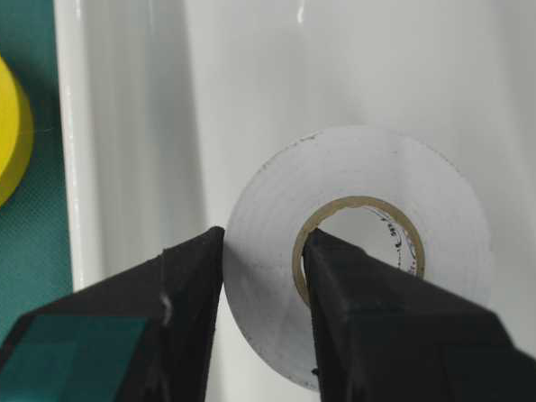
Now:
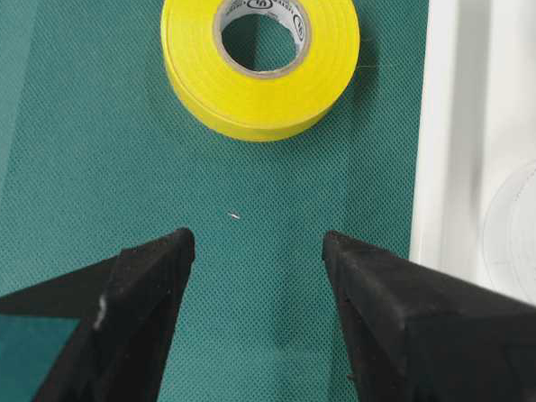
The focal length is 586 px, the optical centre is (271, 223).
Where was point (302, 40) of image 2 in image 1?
out of view
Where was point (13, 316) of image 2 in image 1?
on the gripper
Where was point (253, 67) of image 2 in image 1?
out of view
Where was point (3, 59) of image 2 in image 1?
out of view
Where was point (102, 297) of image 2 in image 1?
on the gripper
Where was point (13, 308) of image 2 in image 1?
on the gripper
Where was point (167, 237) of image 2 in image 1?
on the gripper
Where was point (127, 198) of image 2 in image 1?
out of view
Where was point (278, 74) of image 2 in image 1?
out of view
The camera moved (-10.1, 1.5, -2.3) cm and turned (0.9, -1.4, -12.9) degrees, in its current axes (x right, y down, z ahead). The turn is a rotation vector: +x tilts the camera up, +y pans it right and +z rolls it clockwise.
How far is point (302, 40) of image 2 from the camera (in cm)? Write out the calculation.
Same point in image 1: out of view, so can't triangulate
Depth by eye ~ 22.3 cm
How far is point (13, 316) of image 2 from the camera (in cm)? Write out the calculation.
Same point in image 1: it moves with the camera, so can't triangulate
Depth by eye ~ 8.7 cm
